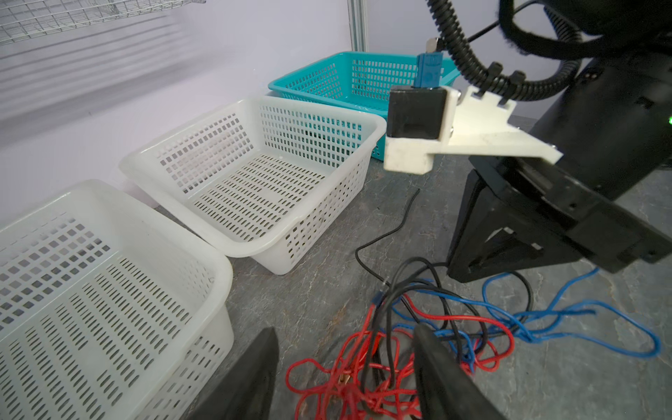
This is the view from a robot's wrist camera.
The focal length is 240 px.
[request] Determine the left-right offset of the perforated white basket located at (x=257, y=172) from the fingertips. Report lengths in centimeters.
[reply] 15.8 centimeters to the left.
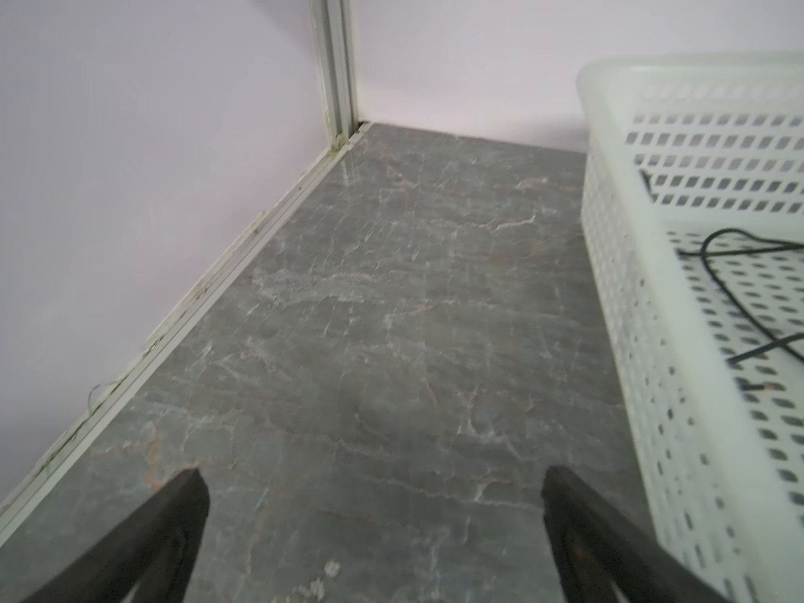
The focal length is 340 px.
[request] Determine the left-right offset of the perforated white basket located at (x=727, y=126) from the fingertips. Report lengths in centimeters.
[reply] 25.6 centimeters to the right.
